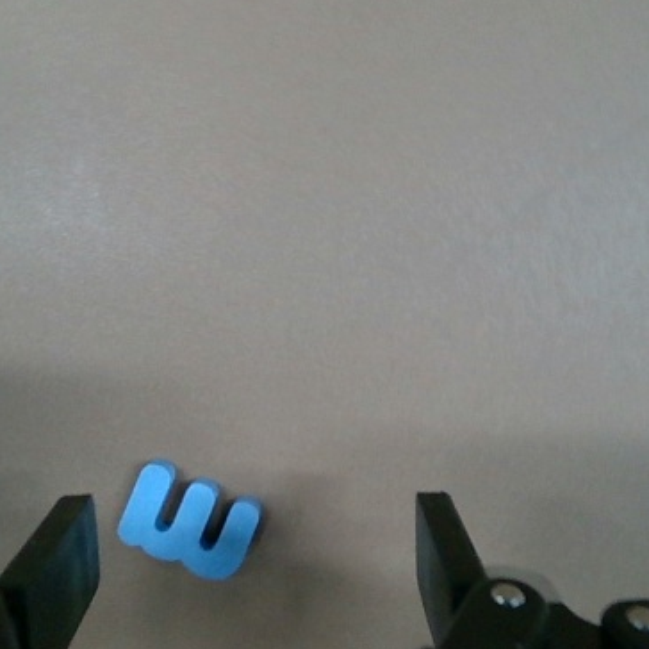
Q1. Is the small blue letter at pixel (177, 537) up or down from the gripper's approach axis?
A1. Down.

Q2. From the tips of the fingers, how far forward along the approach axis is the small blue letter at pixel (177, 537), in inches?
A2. 1.2 in.

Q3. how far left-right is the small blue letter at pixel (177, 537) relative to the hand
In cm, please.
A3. Left by 2.4 cm.

